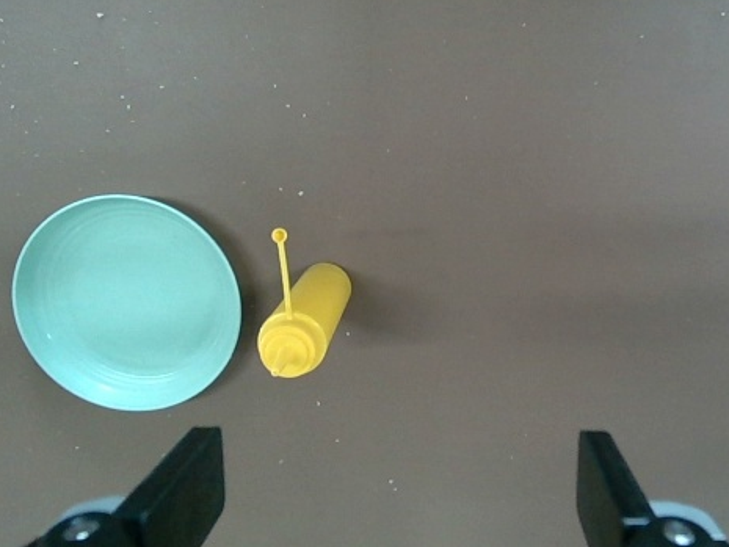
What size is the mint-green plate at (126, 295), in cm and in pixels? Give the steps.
Physical span ≈ 19.6 cm
Edges: (13, 302), (239, 302)
Apparent span = 239 − 13 = 226 px
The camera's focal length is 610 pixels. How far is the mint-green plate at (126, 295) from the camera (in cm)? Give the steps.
Distance from the camera = focal length × physical span / apparent span = 610 × 19.6 / 226 = 52.9 cm
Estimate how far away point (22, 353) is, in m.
0.560
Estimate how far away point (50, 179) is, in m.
0.532
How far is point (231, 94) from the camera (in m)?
0.523
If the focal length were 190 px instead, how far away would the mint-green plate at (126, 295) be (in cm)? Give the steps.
Distance from the camera = focal length × physical span / apparent span = 190 × 19.6 / 226 = 16.5 cm
